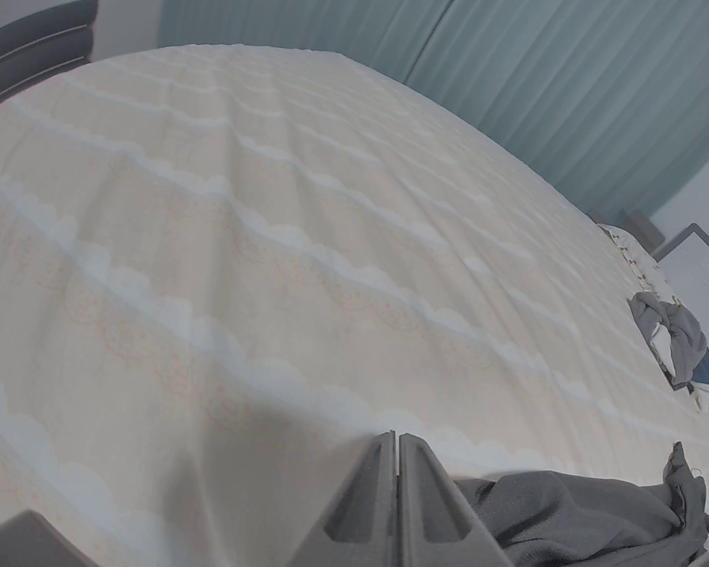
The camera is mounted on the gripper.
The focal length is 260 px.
Depth comparison between the spot at (x=617, y=290) and the spot at (x=401, y=262): which is farther? spot at (x=617, y=290)
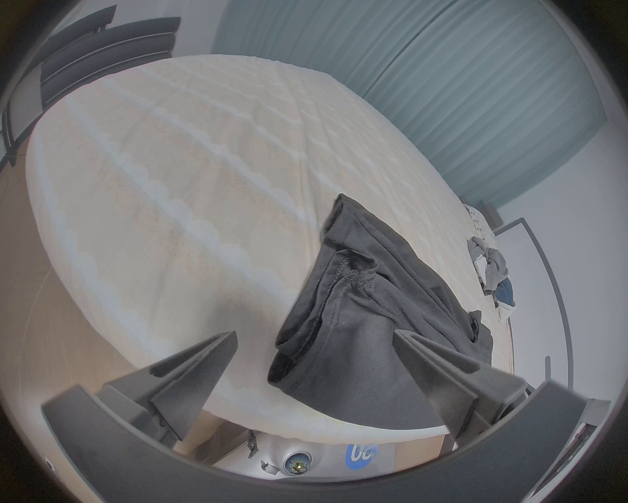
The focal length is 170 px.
Depth comparison between the spot at (x=164, y=275) and the spot at (x=251, y=191): which is farther? spot at (x=251, y=191)
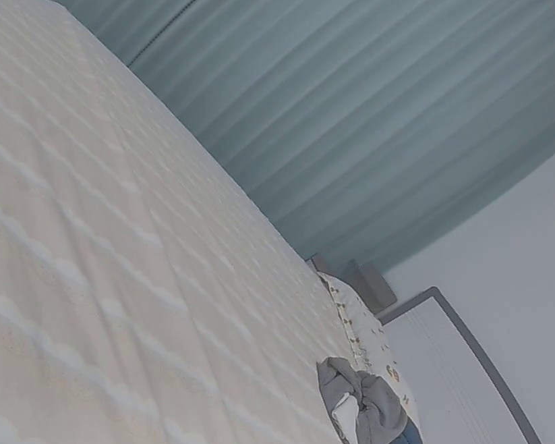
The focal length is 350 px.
Depth comparison between the spot at (x=406, y=36) and the spot at (x=239, y=364): which is farther? spot at (x=406, y=36)
